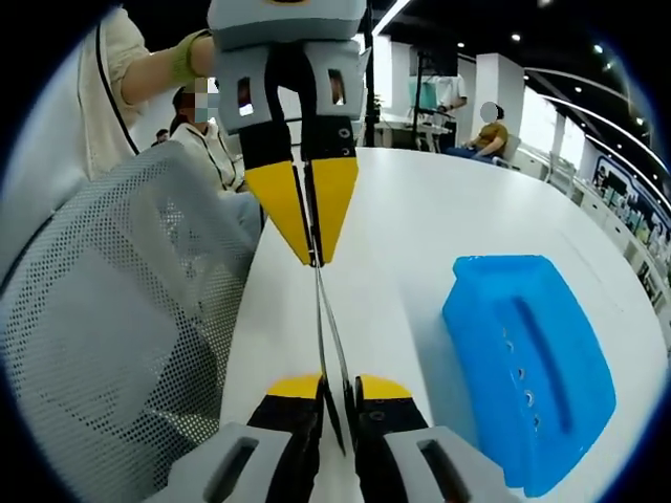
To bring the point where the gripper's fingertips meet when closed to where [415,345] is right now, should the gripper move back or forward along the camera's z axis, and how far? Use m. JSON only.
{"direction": "forward", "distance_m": 0.020}

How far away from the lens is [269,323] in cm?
16.0

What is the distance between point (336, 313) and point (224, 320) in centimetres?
9.6

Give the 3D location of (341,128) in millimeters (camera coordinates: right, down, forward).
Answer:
(1, -64, 87)

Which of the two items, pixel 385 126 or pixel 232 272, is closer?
pixel 232 272

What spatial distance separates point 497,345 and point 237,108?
17.5 centimetres

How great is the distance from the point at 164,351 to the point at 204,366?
3.5 centimetres

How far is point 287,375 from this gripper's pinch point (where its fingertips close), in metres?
0.04

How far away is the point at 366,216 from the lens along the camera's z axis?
10.82 inches

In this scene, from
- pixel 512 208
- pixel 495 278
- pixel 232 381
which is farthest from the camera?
pixel 512 208

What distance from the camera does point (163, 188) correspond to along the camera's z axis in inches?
5.58

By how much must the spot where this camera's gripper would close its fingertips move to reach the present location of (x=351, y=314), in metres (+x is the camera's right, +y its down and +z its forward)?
(0.006, -0.025, 0.041)

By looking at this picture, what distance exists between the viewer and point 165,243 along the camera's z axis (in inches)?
5.69

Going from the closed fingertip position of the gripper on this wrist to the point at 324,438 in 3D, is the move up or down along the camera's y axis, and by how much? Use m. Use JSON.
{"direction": "down", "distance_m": 0.037}

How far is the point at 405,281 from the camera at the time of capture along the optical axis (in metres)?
0.19

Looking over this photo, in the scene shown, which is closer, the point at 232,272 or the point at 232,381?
the point at 232,381

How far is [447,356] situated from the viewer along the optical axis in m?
0.14

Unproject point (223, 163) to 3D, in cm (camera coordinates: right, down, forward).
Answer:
(-54.1, -48.9, 86.3)

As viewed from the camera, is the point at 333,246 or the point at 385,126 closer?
the point at 333,246

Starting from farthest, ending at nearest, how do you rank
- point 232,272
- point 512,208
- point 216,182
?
point 216,182 > point 512,208 > point 232,272

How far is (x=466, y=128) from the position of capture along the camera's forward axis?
284.0 centimetres

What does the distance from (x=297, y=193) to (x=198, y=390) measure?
15.6 centimetres

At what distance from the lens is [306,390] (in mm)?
81

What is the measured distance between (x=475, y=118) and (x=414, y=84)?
2.47 metres

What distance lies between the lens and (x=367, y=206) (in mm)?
295

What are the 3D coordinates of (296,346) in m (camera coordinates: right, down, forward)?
(-0.030, 0.055, 0.147)

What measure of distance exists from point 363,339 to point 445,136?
237.2cm
